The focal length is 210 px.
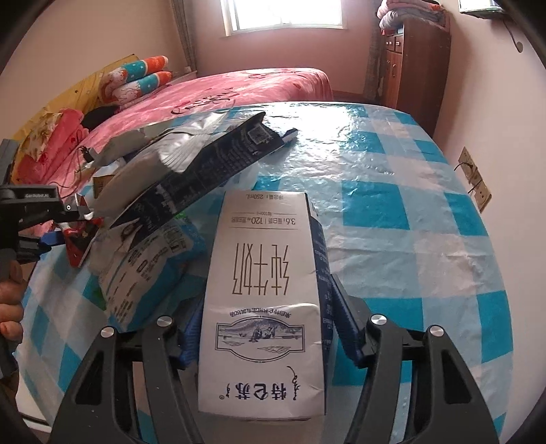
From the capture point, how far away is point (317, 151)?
22.4 centimetres

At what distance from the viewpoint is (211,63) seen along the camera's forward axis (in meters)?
2.084

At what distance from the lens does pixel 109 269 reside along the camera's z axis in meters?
0.112

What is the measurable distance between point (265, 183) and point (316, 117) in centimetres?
17.2

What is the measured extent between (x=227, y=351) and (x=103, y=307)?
0.443ft

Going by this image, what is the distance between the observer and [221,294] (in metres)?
0.093

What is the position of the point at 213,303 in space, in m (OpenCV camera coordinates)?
(-0.029, 0.036, 0.091)

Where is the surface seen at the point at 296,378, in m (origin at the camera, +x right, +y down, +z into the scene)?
(0.009, 0.061, 0.067)

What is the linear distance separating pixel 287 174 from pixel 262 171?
0.027 meters

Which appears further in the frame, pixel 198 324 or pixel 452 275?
pixel 452 275

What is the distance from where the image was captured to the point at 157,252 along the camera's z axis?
12.4 cm

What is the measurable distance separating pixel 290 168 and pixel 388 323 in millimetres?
171

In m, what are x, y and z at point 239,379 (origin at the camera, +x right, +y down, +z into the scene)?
(-0.014, 0.061, 0.067)

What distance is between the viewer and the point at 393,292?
116 millimetres

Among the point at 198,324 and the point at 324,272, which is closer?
the point at 198,324

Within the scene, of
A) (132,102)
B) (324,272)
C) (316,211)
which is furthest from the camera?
(132,102)

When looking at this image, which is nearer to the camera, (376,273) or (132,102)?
(376,273)

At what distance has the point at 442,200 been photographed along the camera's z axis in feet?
0.521

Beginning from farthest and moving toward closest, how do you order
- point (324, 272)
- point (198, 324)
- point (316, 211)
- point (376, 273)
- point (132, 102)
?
point (132, 102) → point (316, 211) → point (376, 273) → point (324, 272) → point (198, 324)

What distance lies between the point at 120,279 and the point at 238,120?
0.974ft

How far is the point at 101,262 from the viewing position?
128 mm

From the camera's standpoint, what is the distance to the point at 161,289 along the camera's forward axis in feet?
0.412

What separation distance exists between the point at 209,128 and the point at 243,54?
108.03 inches
